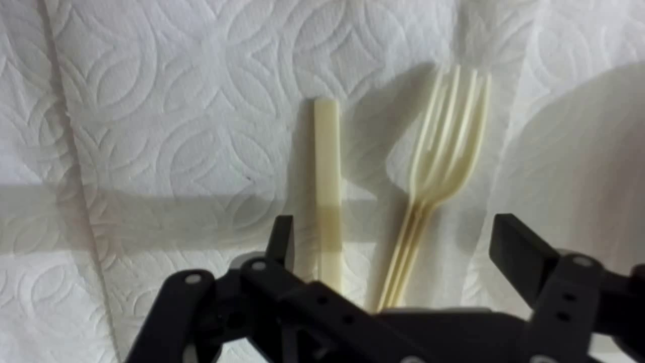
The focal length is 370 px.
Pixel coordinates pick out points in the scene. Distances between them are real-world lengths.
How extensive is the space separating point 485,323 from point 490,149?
89mm

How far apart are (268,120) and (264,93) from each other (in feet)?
0.036

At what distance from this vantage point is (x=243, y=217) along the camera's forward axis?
0.173 metres

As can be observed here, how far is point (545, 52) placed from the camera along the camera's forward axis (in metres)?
0.145

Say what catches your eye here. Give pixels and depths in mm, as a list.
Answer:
- pale cream plastic fork [443, 150]: 156 mm

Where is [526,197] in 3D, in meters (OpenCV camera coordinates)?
(0.091, 0.006, 0.167)

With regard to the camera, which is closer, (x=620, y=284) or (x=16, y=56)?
(x=620, y=284)

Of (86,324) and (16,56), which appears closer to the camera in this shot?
(16,56)

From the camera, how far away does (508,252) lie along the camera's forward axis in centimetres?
14.6

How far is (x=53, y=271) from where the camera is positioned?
0.187m

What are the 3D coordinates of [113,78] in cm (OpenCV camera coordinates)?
(-8.6, -4.3, 15.1)

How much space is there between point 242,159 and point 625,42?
0.160 metres

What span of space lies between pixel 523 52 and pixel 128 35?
0.508 ft

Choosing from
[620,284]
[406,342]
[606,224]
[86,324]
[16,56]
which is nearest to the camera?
[406,342]

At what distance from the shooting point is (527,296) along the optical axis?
0.436ft

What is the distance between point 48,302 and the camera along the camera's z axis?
0.634 feet

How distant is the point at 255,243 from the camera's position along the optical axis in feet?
0.582

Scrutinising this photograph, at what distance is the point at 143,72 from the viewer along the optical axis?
150 mm
